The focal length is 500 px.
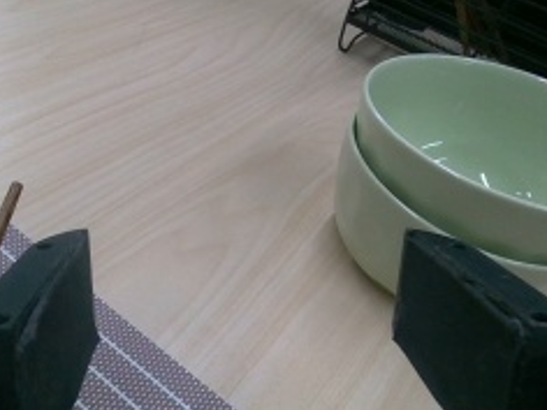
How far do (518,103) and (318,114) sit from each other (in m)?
0.132

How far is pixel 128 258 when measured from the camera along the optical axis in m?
0.225

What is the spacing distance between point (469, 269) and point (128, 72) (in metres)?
0.302

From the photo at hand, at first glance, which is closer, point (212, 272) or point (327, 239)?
point (212, 272)

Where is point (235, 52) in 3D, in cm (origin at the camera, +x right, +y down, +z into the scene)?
(-3.2, -12.1, 40.4)

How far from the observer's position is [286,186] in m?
0.300

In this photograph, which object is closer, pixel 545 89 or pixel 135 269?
pixel 135 269

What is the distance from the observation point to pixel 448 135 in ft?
0.941

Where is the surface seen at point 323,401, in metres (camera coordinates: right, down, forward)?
(0.020, 0.080, 0.204)

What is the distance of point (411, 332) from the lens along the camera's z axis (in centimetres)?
10.1

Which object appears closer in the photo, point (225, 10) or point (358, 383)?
point (358, 383)

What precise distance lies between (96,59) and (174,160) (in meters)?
0.116

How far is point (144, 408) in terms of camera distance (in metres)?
0.176

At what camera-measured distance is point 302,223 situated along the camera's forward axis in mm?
280

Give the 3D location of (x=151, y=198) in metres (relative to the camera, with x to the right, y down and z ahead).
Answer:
(-0.064, -0.004, 0.257)

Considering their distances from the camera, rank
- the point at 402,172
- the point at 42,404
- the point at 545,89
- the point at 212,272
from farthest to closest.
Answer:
the point at 545,89
the point at 212,272
the point at 402,172
the point at 42,404

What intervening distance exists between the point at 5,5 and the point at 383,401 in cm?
36.7

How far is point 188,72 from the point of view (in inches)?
14.18

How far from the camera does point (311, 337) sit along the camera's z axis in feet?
0.741

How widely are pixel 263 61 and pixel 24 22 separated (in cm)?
18.2

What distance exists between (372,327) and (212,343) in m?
0.079

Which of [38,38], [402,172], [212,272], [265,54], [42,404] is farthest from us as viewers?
[265,54]

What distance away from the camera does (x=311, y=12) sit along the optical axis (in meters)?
0.511
